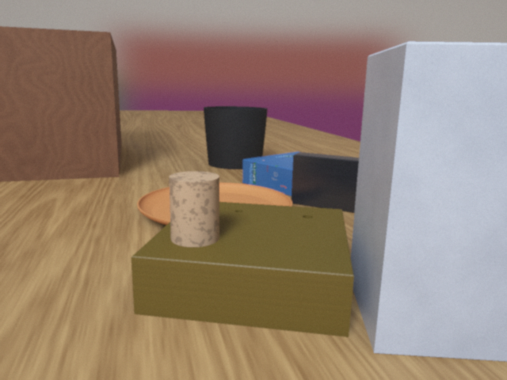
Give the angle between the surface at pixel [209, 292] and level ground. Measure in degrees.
About 90 degrees.
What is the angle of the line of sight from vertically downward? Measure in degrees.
About 76 degrees.
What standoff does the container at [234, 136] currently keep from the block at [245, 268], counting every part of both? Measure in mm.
About 273 mm.
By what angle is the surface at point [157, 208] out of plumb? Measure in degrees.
About 88 degrees.
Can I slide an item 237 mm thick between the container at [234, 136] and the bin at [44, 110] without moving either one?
No.
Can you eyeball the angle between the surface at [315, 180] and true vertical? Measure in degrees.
About 0 degrees.
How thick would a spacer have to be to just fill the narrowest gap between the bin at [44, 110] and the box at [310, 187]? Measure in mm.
About 234 mm.
